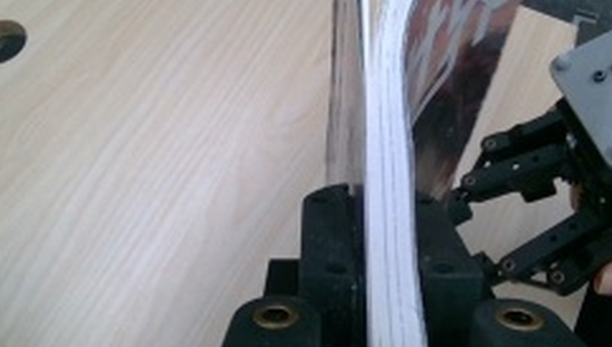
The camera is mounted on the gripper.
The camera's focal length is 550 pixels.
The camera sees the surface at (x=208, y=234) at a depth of 0.40 m.
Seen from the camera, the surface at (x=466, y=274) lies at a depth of 0.08 m.
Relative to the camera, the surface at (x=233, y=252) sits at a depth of 0.39 m.
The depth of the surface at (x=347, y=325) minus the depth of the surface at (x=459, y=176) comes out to -0.33 m.
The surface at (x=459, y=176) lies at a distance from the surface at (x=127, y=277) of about 0.25 m.
